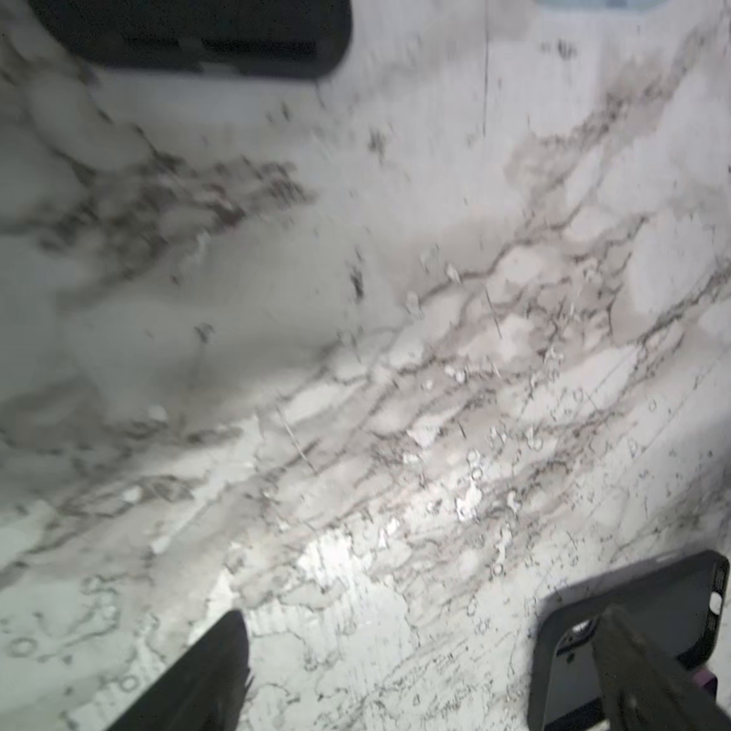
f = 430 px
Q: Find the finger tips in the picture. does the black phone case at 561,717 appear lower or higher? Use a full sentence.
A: The black phone case at 561,717 is lower in the picture.
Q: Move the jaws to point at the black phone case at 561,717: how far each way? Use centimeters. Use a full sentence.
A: The alignment correction needed for the black phone case at 561,717 in the end effector's frame is 7.9cm right and 16.3cm down.
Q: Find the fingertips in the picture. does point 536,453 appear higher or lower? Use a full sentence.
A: In the picture, point 536,453 appears higher than the fingertips.
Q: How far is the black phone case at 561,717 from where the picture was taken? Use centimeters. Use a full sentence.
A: Relative to the camera, the black phone case at 561,717 sits at a depth of 23.1cm.
